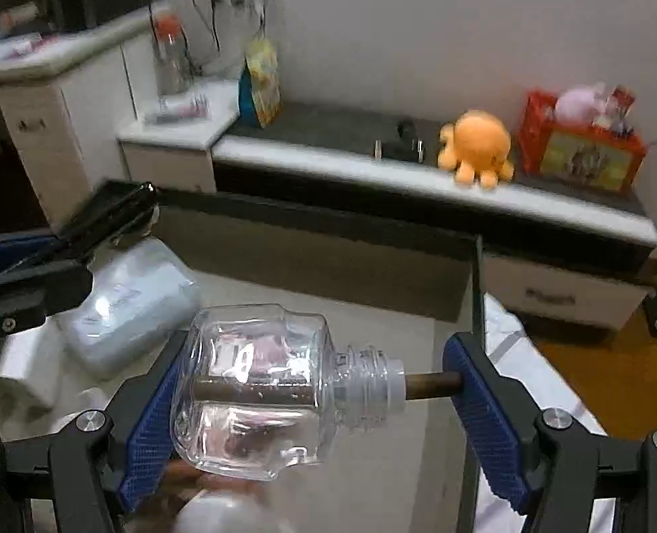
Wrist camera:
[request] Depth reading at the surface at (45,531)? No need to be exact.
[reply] Around 15cm
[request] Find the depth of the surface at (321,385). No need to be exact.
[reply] Around 10cm
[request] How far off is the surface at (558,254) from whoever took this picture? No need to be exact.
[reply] Around 93cm
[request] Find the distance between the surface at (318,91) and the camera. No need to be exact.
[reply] Around 118cm
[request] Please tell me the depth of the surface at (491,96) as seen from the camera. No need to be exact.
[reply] Around 105cm
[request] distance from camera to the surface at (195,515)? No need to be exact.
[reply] Around 13cm
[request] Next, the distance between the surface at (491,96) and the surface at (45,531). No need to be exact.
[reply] Around 126cm
